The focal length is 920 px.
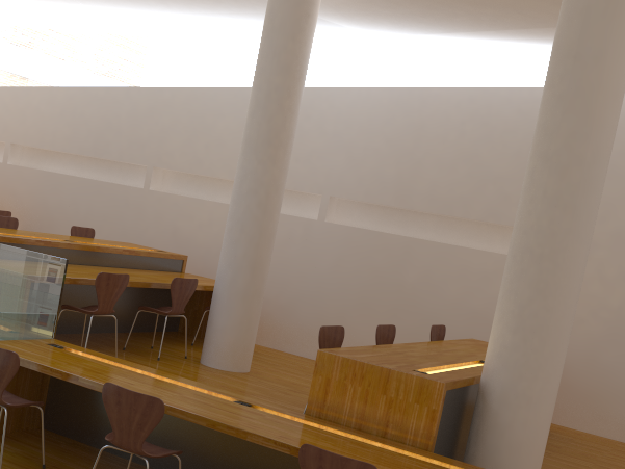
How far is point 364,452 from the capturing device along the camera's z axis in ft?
15.0

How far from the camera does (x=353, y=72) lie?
9.46 m

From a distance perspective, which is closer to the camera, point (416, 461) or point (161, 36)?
point (416, 461)

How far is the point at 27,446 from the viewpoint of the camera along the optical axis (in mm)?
5510

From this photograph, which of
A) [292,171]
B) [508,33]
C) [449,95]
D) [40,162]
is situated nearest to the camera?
[508,33]

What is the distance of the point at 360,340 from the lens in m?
9.05

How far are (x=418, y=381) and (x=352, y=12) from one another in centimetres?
448

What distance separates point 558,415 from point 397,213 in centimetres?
244

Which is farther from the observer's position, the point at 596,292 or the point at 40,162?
the point at 40,162

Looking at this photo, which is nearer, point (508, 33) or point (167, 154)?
point (508, 33)

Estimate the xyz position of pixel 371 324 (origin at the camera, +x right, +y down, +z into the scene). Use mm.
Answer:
(573, 882, 9017)

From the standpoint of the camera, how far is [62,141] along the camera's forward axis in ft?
35.6

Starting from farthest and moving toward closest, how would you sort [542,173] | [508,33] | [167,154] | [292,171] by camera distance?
[167,154], [292,171], [508,33], [542,173]

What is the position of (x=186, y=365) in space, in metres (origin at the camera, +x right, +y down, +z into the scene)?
(-1.02, 1.07, 7.41)

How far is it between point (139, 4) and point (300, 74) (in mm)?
3052

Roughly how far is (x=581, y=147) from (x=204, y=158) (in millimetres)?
5495

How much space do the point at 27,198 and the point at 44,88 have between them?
1332mm

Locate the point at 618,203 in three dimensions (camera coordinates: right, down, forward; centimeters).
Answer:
(259, -26, 817)

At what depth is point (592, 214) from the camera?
524cm

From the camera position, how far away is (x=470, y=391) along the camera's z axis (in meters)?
5.45

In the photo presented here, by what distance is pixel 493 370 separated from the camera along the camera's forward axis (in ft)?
17.3

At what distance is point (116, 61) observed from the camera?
10.8 meters

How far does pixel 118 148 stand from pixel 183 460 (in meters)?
5.71
